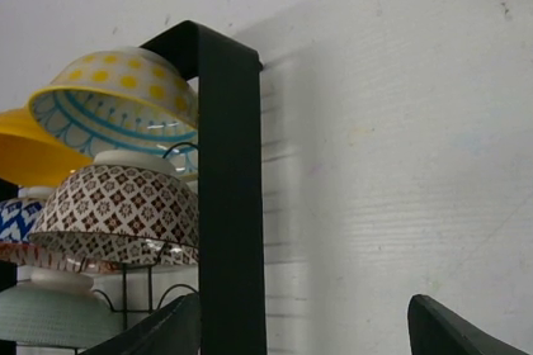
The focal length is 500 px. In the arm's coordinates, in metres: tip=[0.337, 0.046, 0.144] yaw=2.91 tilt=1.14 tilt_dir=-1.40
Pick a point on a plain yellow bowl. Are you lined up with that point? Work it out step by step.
Plain yellow bowl: at (6, 143)
Where the gripper would land, going straight down: (475, 305)
Offset right in the picture ≈ -0.335 m
Offset up in the picture ≈ 0.126 m
Picture right, in the arm's axes = (cos(yaw), sin(yaw)) = (cos(2.91), sin(2.91)) = (-0.973, 0.230)
Picture up, in the arm's axes = (-sin(yaw), cos(yaw)) = (-0.230, -0.973)
Move = offset right * picture right + offset up * picture up = -0.335 * (-0.973, 0.230) + 0.126 * (-0.230, -0.973) = (0.297, -0.200) m
New position = tip + move = (0.337, 0.046) + (0.297, -0.200) = (0.634, -0.154) m
Distance to move = sqrt(0.297^2 + (-0.200)^2) = 0.358 m
Lined up (within 0.02 m)? 0.358 >= 0.02, so no
